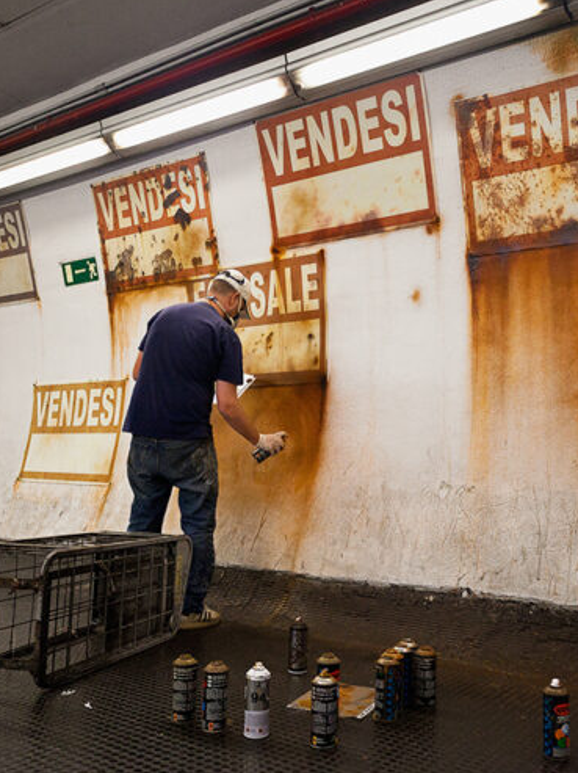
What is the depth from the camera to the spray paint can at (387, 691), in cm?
217.0
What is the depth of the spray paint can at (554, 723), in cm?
190.5
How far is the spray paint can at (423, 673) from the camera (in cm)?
226.0
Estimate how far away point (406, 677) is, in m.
2.247
